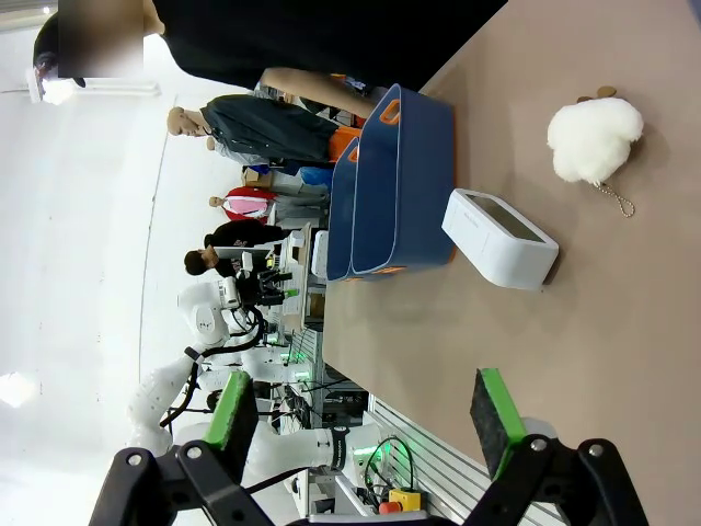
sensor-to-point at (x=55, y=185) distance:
3.64 m.
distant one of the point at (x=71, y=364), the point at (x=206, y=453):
The point at (x=71, y=364).
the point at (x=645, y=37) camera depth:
0.23 m.
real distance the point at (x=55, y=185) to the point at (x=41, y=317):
1.54 m.
